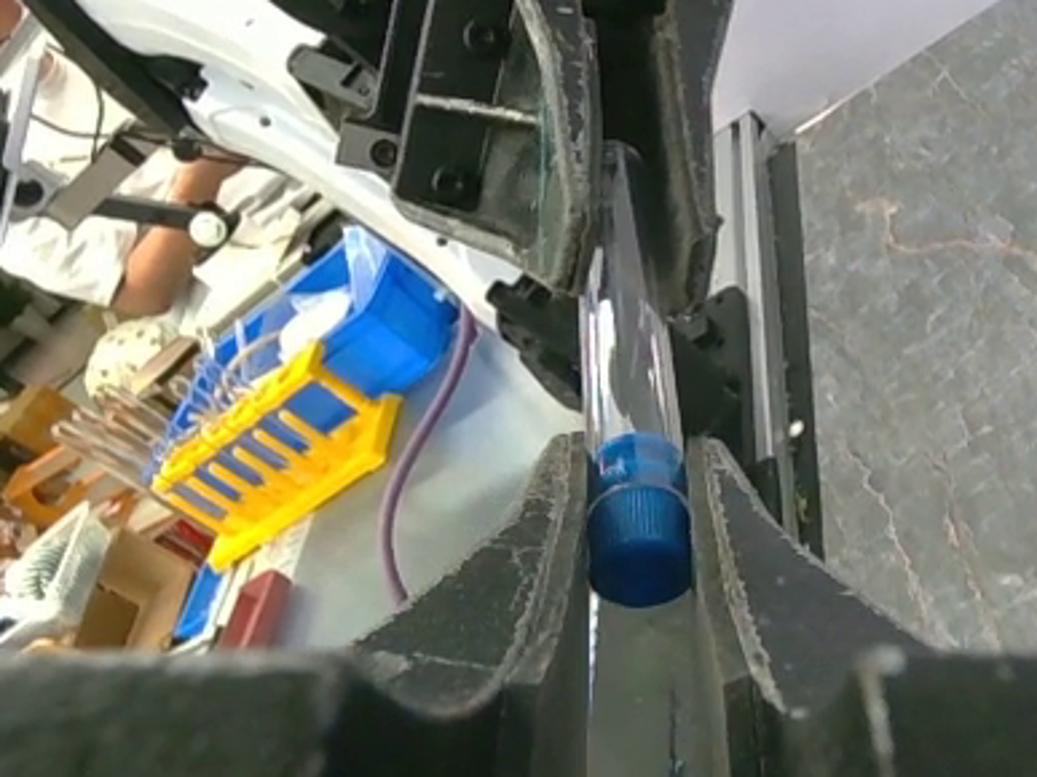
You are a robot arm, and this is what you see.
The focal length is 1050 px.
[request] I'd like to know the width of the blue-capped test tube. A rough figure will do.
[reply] 12 millimeters.
